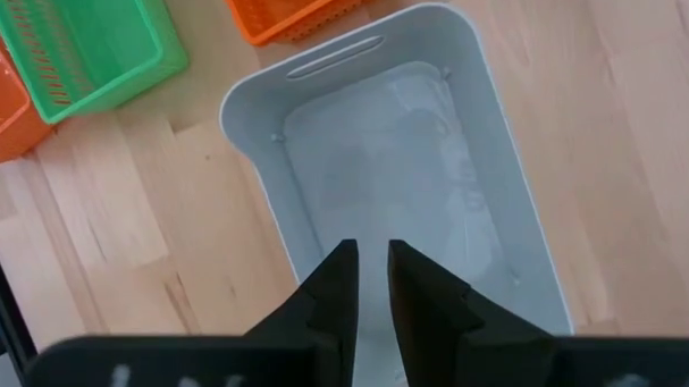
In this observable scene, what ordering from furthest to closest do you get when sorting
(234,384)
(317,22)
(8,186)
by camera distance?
(8,186), (317,22), (234,384)

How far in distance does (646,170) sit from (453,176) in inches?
5.05

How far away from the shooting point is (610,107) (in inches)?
9.78

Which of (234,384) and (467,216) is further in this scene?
(467,216)

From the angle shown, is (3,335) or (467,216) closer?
(467,216)

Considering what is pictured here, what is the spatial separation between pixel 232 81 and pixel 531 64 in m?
0.222

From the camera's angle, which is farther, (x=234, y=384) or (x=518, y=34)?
(x=518, y=34)

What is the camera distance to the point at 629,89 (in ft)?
0.804

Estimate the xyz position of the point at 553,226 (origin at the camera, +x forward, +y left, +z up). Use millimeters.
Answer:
(264, -150, -24)

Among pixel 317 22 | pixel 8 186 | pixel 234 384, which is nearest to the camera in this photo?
pixel 234 384

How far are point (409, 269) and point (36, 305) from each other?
1.381 feet

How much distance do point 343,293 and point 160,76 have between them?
11.00 inches

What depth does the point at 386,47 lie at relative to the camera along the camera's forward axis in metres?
0.209

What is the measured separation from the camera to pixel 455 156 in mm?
264

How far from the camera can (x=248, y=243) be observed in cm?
30.5

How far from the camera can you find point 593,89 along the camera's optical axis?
0.249 metres

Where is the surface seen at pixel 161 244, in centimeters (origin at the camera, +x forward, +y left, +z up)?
(31.8, 16.0, -4.5)

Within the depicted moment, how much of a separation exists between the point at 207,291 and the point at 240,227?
0.066 meters

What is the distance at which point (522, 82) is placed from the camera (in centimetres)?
25.6

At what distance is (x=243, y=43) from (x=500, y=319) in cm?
28.3

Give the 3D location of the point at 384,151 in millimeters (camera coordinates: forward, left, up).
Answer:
(273, -29, 31)

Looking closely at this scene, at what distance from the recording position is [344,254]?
3.57 inches

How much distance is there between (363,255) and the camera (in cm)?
28.5
